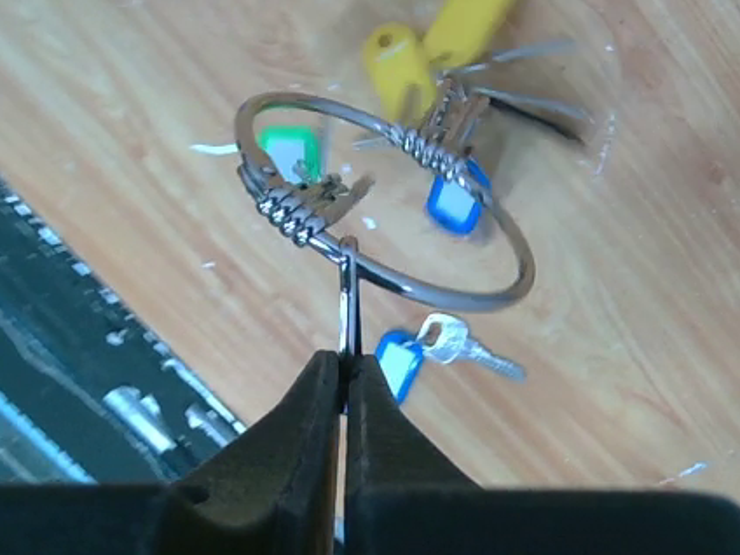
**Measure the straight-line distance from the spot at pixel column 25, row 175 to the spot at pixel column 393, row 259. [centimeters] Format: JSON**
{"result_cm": 19.0}

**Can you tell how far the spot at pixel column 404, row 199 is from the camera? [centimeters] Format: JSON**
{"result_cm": 29.5}

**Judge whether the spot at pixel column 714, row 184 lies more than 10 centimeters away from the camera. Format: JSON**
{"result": true}

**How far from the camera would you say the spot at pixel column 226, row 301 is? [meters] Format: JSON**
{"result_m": 0.341}

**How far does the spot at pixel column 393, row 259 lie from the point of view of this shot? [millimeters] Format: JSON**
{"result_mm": 309}

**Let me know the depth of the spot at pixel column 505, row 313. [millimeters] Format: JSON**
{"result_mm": 306}

